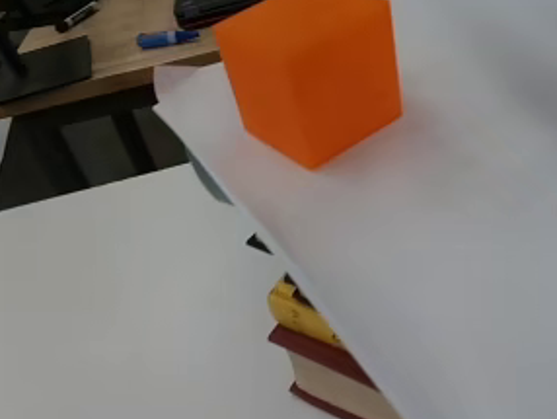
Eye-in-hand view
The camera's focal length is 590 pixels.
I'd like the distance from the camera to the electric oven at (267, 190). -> This photo doesn't show any electric oven.
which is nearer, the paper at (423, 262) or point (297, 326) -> the paper at (423, 262)
